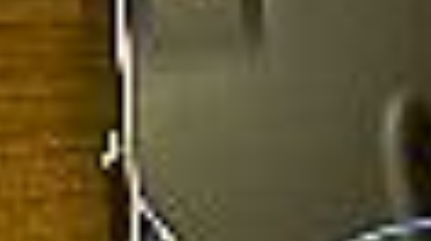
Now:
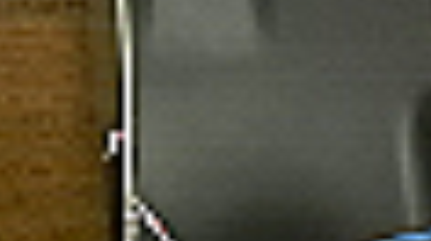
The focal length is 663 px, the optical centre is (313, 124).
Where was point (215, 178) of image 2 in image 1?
[214, 177]
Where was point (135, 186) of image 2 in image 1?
[138, 186]
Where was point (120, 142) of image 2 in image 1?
[121, 144]
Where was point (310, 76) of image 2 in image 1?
[298, 79]
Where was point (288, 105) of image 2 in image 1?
[279, 107]
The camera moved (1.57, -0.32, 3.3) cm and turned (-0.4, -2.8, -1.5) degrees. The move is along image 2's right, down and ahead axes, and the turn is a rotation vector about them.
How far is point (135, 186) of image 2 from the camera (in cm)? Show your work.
In image 1: (138, 186)
Lens distortion: small
Corrected for the turn = (138, 186) rotated by (0.4, 2.8, 1.5) degrees = (171, 177)
Parallax in x = 171 - 135 = 36 px
Pixels from centre = 171 - 313 = -142 px
Depth = (focal length * move right - pixels from centre * move ahead) / parallax = (663 * 1.57 - (-142) * 3.3) / 36 = (1040.91 - (-468.6)) / 36 = 1509.51 / 36 = 41.9 cm
